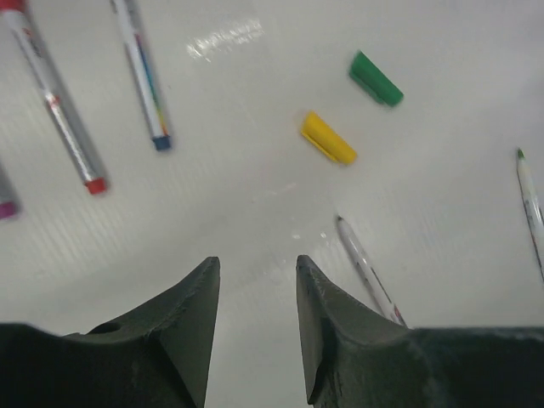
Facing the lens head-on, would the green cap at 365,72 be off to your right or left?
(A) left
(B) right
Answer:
A
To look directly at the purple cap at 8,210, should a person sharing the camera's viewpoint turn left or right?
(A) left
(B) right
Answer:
A
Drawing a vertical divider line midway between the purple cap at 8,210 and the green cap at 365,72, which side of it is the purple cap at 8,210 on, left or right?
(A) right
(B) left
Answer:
B
